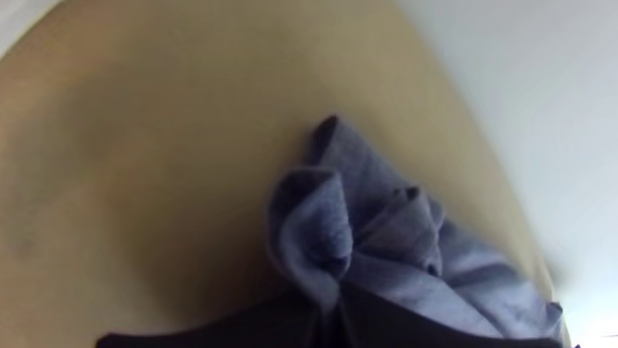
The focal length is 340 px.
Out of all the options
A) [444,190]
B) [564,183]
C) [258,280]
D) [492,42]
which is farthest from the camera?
[564,183]

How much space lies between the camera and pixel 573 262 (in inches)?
22.79

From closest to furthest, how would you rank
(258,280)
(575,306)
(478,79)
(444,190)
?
(258,280), (444,190), (478,79), (575,306)

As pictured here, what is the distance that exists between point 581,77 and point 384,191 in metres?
0.354

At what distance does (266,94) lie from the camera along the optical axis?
15.0 cm

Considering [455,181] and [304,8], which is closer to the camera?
[304,8]

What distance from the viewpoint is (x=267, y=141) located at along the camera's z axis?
14.6 centimetres

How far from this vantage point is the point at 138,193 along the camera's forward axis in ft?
0.348

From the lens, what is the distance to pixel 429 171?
0.742ft

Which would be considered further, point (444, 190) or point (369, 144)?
point (444, 190)

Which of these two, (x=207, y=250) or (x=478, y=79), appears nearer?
(x=207, y=250)

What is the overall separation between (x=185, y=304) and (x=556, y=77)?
0.446 m

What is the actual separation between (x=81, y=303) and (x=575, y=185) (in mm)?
619

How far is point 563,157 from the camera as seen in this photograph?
40.6cm

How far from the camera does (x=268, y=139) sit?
0.480 ft

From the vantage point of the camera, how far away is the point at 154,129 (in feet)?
0.376

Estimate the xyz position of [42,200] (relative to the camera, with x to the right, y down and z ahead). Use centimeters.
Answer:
(-8.6, 0.6, 8.3)

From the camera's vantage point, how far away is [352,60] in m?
0.197

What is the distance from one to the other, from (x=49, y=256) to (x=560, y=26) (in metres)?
0.456

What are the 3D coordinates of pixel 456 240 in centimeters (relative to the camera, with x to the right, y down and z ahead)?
(10.4, 4.6, 21.7)

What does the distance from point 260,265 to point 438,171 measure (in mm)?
161

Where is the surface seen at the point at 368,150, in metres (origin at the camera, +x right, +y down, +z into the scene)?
(0.031, -0.013, 0.172)

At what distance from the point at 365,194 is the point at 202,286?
8.6 centimetres
